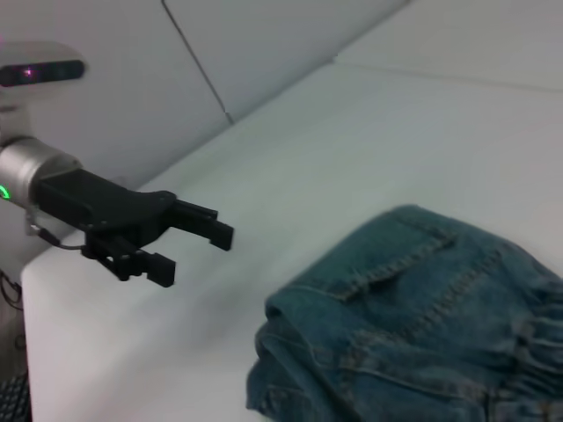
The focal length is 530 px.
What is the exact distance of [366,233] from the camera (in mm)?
462

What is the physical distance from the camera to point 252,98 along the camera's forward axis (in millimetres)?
898

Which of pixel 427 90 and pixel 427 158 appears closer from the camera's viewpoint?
pixel 427 158

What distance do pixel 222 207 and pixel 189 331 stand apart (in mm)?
211

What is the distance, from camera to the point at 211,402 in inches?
16.02

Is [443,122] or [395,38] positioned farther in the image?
[395,38]

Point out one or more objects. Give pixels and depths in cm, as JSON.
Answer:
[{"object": "shorts", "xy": [414, 326], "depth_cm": 35.8}]

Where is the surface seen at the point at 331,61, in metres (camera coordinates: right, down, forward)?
(0.076, -0.261, 0.922)

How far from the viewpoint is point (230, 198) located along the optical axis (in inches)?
26.55

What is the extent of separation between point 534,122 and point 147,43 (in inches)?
21.44

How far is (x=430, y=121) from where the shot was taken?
0.596 metres

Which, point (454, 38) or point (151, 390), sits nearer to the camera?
point (151, 390)

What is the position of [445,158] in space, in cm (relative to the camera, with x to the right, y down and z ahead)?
(15.5, -5.3, 52.3)

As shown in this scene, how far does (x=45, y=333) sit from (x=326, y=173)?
0.370 meters

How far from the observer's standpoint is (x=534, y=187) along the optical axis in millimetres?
432

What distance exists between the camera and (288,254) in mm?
516

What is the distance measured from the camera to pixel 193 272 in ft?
1.874
